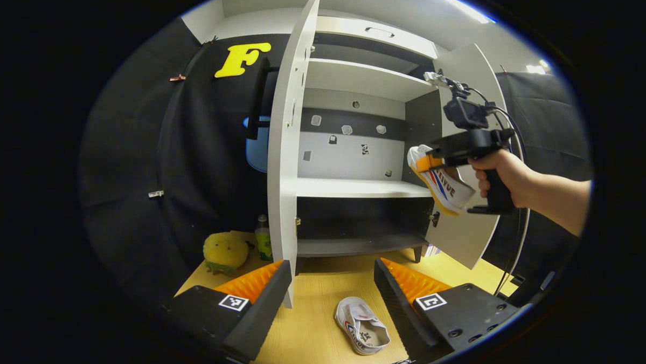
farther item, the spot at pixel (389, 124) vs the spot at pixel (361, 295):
spot at pixel (389, 124)
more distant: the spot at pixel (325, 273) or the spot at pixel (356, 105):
spot at pixel (356, 105)
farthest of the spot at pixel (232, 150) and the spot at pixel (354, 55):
spot at pixel (232, 150)
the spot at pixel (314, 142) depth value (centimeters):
67.5
